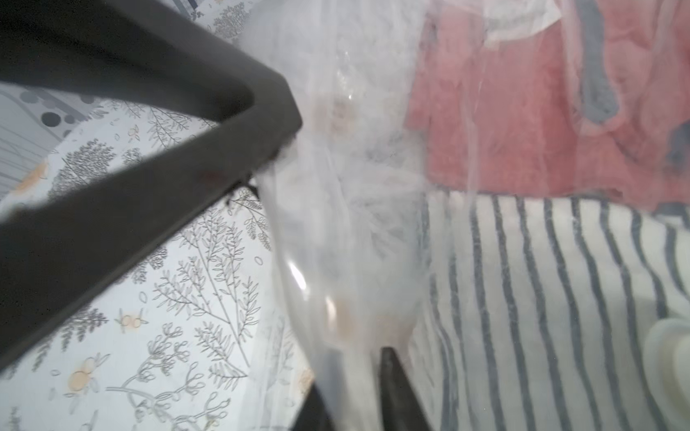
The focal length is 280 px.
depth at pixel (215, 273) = 21.5 centimeters
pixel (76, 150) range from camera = 26.7 centimeters
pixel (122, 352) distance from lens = 20.6 centimeters
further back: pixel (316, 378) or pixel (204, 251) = pixel (204, 251)
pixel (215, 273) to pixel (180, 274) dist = 2.7 centimeters
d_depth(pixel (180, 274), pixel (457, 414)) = 5.6 centimeters
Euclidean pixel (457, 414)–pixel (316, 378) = 13.0 centimeters
